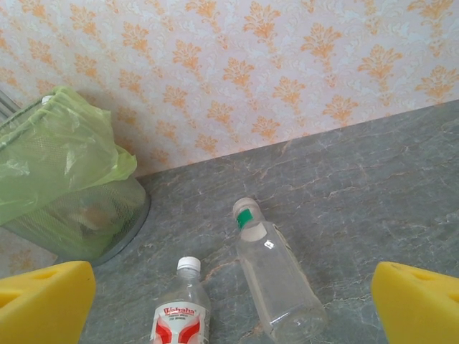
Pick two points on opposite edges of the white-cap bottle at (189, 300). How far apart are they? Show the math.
Physical size: about 6.2 cm
Edges: (158, 300), (209, 300)
Size in pixels = 209 - 158 = 51 px
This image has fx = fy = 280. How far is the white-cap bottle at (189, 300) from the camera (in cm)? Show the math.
Depth = focal length * physical size / size in pixels = 280 * 6.2 / 51 = 34.0 cm
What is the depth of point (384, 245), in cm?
32.6
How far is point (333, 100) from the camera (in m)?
0.481
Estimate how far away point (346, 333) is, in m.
0.283
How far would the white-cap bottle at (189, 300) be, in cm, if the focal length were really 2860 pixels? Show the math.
Depth = focal length * physical size / size in pixels = 2860 * 6.2 / 51 = 347.7 cm
